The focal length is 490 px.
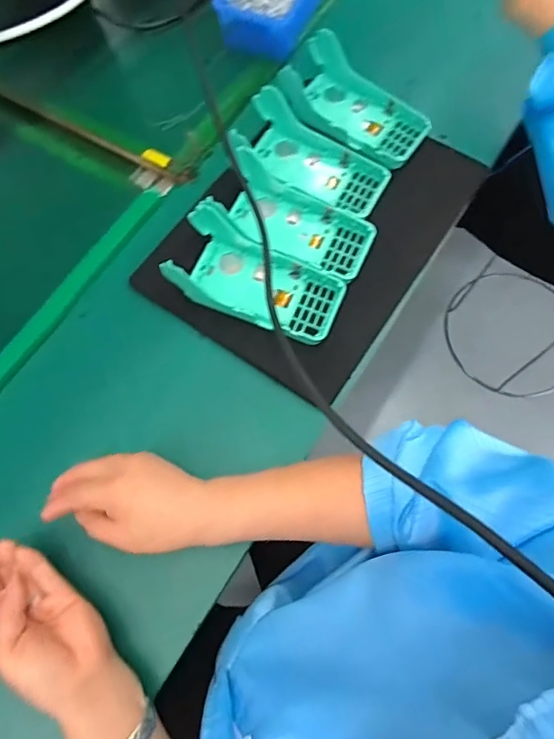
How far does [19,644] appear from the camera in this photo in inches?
14.61

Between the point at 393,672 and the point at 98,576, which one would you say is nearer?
the point at 393,672

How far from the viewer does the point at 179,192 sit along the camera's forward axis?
561 millimetres

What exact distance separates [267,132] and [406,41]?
37.2 cm

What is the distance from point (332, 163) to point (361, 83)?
0.119 m

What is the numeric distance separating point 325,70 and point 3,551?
2.008 feet

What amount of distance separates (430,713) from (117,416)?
365 millimetres

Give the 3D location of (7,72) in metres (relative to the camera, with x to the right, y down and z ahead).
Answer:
(-0.346, -0.381, 0.635)

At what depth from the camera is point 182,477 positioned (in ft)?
1.307

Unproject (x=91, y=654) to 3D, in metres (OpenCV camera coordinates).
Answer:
(-0.143, 0.220, 0.379)

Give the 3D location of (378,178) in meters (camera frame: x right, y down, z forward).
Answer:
(0.114, -0.214, 0.554)

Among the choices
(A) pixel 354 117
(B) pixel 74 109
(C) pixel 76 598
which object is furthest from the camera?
(B) pixel 74 109

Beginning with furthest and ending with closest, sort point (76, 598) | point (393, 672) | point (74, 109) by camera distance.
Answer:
point (74, 109) → point (76, 598) → point (393, 672)

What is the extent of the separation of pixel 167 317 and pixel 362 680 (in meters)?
0.373

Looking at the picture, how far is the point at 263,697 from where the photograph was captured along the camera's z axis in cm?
31.0

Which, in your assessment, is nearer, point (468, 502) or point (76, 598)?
point (468, 502)

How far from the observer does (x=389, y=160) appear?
55.2 cm

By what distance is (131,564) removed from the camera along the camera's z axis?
43.4 cm

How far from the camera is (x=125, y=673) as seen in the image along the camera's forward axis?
15.16 inches

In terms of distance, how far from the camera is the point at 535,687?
0.735 feet

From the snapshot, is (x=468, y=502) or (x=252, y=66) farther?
(x=252, y=66)

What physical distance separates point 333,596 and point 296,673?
60 millimetres

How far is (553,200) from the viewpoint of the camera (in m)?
0.532
